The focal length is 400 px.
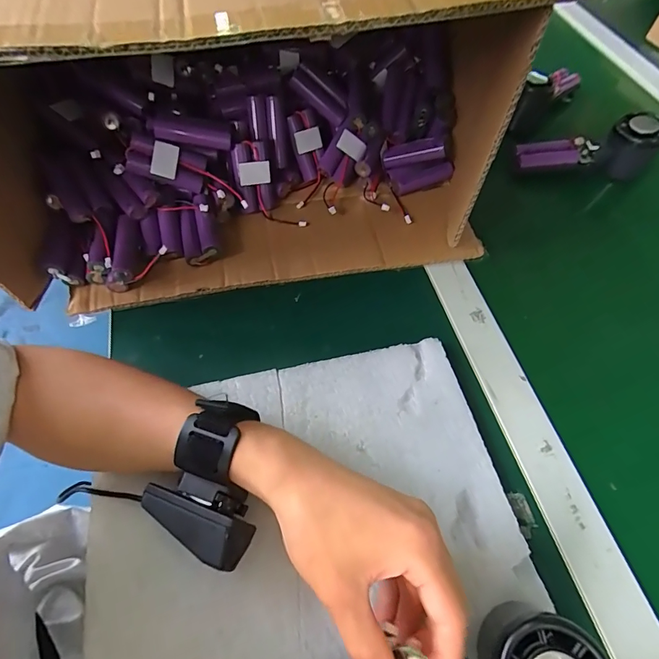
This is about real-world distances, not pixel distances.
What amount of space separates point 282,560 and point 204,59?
0.426m

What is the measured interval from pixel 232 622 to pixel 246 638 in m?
0.012

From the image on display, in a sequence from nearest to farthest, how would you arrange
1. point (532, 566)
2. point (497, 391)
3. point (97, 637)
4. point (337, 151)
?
point (97, 637), point (532, 566), point (497, 391), point (337, 151)

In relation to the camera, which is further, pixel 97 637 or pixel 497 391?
pixel 497 391

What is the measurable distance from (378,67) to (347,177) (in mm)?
120

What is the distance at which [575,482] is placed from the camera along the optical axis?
302 millimetres

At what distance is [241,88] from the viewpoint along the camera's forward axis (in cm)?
40.3

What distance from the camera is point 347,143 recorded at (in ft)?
1.391

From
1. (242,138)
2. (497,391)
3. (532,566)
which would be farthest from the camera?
(242,138)

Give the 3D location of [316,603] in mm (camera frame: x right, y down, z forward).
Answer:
(-8, 170, 251)

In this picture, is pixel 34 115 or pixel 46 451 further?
pixel 34 115

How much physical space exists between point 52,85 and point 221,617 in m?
0.439

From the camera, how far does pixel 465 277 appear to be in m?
0.397

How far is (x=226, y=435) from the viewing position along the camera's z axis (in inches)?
9.14

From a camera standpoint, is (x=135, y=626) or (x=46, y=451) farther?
(x=46, y=451)

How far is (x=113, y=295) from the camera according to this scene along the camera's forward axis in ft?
1.217

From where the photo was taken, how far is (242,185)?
0.400 metres

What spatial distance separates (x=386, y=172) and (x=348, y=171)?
4.2 cm

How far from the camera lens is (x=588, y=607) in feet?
0.852

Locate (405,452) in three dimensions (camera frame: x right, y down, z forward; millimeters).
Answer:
(56, 91, 299)

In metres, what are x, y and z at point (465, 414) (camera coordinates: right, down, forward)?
(0.106, 0.066, 0.314)

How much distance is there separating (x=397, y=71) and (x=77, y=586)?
592 mm

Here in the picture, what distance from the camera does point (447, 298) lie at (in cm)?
38.2
